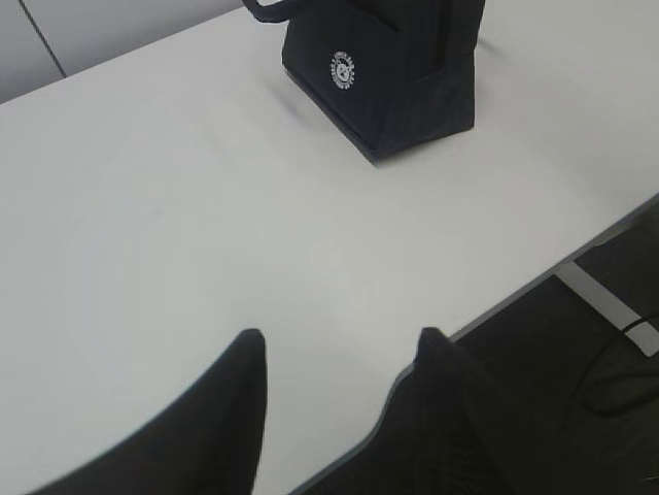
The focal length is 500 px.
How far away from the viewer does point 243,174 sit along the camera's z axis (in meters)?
0.52

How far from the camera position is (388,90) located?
445 millimetres

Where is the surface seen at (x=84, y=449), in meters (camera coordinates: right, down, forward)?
(-0.174, 0.155, 0.363)

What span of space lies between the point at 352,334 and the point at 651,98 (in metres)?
0.41

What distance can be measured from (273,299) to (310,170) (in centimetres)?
15.3

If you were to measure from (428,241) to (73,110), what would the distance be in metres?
0.46

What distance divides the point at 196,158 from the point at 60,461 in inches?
12.14

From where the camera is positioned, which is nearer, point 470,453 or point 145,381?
point 470,453

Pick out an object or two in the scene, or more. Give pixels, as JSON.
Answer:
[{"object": "cable", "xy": [640, 322]}]

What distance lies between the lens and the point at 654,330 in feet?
3.63

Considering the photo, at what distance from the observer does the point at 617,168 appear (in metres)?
0.48

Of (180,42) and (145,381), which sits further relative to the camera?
(180,42)

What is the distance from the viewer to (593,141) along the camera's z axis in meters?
0.51

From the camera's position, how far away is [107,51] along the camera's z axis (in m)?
0.71

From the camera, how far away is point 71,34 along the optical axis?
67.0cm

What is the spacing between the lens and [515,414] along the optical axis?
0.08 meters

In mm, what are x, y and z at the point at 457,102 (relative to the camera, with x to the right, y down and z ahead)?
(122, -122, 485)

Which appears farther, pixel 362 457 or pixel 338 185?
pixel 338 185
